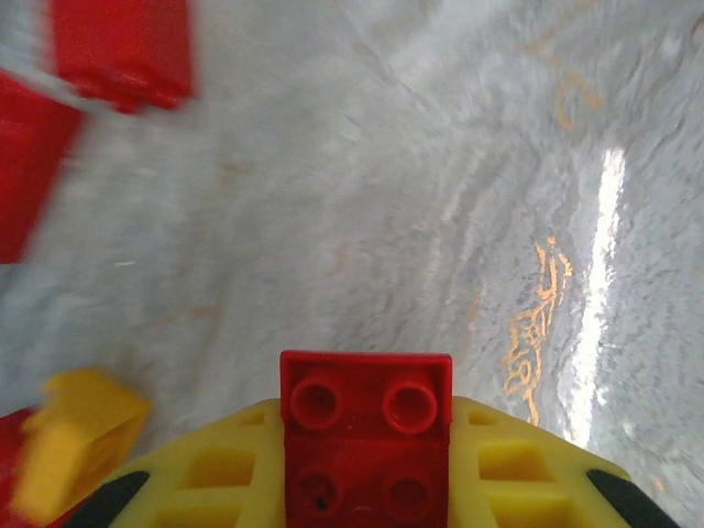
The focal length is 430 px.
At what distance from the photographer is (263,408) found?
0.281 feet

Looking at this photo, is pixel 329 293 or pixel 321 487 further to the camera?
pixel 329 293

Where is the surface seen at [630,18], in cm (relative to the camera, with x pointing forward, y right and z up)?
(12.9, 8.2, 7.4)

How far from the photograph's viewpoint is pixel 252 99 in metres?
0.15

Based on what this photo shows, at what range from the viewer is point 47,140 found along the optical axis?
14.9cm

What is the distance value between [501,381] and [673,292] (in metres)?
0.06

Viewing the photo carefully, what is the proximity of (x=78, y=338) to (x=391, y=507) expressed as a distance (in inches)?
5.63

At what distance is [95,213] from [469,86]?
140mm

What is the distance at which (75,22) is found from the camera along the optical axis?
0.12 m

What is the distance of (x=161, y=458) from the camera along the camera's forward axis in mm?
69

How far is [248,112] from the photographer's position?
0.15 metres

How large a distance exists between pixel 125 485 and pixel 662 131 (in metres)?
0.16

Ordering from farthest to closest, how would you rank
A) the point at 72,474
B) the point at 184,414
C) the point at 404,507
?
the point at 184,414 > the point at 72,474 > the point at 404,507

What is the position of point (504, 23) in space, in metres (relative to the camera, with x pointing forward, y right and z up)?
(0.134, 0.046, 0.076)

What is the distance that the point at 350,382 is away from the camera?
7.8 centimetres

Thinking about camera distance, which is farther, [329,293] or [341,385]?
[329,293]

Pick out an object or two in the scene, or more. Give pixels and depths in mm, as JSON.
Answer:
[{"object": "red brick", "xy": [365, 429], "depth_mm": 77}]

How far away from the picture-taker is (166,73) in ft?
0.43
